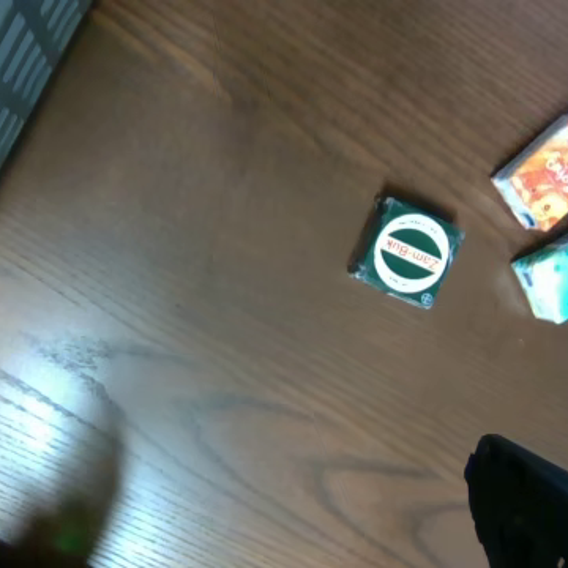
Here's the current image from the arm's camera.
**Fingers open to 0.1 m. Is the round label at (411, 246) too wide for them? Return a boolean.**
False

**Would the round label need to be nudged right or left to be horizontally centred in the image?**
left

